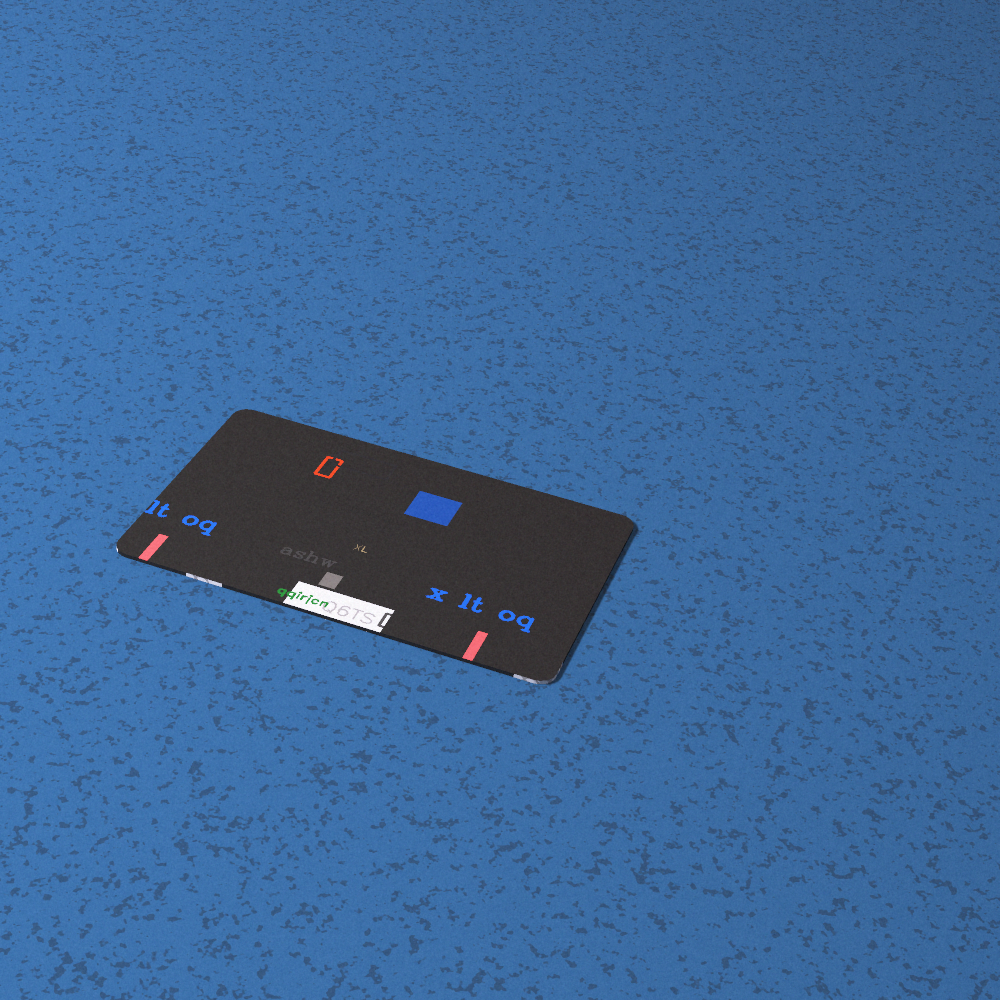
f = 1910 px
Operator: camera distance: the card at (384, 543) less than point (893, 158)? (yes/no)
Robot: yes
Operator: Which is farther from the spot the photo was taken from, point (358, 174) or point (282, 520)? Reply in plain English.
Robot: Looks like point (358, 174).
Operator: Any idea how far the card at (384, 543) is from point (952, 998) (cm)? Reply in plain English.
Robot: It's about 13.4 cm.
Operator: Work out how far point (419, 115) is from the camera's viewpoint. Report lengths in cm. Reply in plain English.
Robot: Depth: 51.7 cm.
